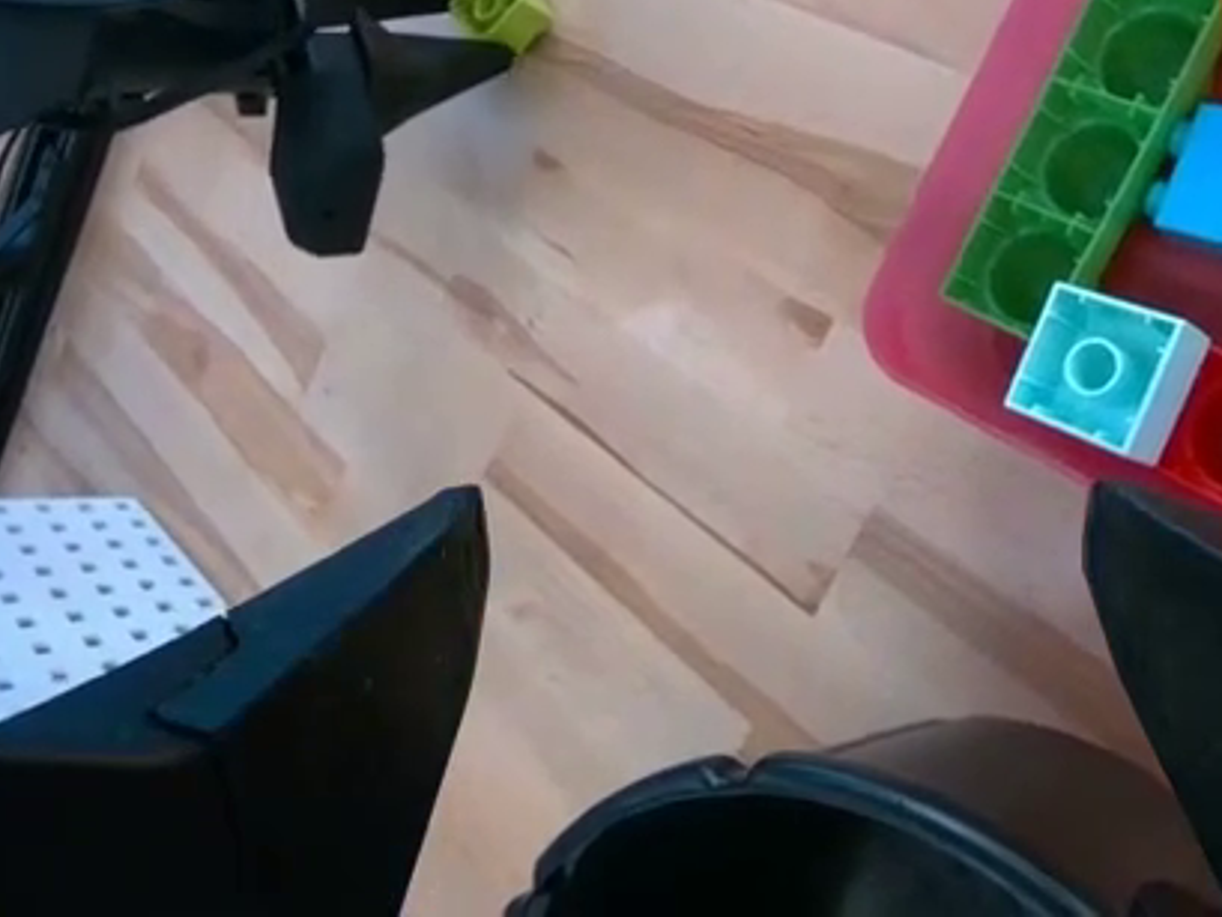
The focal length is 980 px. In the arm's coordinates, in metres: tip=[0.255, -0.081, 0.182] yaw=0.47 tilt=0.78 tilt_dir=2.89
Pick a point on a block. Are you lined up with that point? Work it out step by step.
Block: at (503, 1)
Spot straight below the gripper: (1173, 517)
Error right in the picture ≈ -0.237 m
Error up in the picture ≈ 0.205 m
Picture right, in the arm's axes = (cos(yaw), sin(yaw)) = (cos(0.47), sin(0.47)) = (0.892, 0.453)
Picture up, in the arm's axes = (-sin(yaw), cos(yaw)) = (-0.453, 0.892)
Move = error right · picture right + error up · picture up = -0.237 · (0.892, 0.453) + 0.205 · (-0.453, 0.892) = (-0.304, 0.075) m
New position = tip + move = (0.255, -0.081) + (-0.304, 0.075) = (-0.049, -0.006) m
Distance to move = √((-0.304)² + 0.075²) = 0.313 m
Lined up (within 0.02 m)? 0.313 ≥ 0.02, so no
